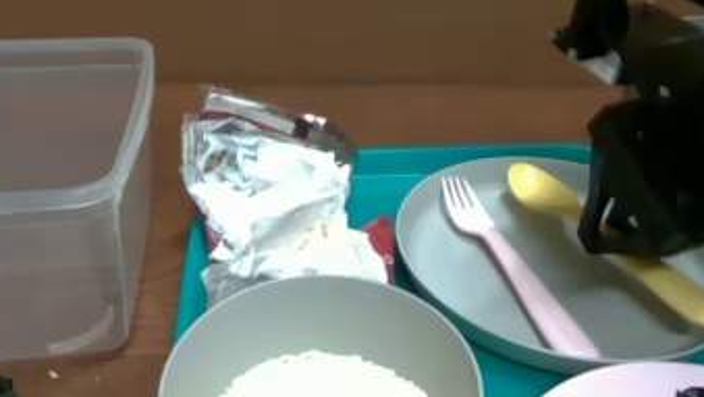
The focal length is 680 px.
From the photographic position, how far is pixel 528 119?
0.566 m

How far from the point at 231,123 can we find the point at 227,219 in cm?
5.8

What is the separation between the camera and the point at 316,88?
0.605 metres

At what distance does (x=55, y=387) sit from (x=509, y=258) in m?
0.247

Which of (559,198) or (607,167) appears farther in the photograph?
(559,198)

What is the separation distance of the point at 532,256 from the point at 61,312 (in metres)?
0.255

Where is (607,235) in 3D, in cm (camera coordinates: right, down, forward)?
(13.5, 2.0, 35.9)

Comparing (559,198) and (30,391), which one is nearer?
(30,391)

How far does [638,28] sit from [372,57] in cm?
31.8

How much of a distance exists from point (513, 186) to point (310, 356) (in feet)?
0.639

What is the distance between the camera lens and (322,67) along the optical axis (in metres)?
0.616

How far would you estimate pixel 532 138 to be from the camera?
0.536 m

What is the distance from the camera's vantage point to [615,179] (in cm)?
30.2

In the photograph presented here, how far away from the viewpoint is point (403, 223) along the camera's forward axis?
1.305 feet

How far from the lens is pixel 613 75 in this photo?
12.76 inches

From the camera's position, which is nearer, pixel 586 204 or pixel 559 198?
pixel 586 204

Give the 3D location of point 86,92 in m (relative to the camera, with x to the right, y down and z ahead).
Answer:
(-0.163, -0.065, 0.409)

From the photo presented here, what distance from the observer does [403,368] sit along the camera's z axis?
11.66 inches

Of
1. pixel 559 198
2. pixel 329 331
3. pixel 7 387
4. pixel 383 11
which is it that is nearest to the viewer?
pixel 7 387

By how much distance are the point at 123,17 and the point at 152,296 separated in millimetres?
323

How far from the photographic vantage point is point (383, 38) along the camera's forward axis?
1.979 feet

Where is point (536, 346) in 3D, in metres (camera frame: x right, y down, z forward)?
(0.091, 0.073, 0.336)

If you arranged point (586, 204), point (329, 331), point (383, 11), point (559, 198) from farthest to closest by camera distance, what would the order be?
point (383, 11) → point (559, 198) → point (586, 204) → point (329, 331)
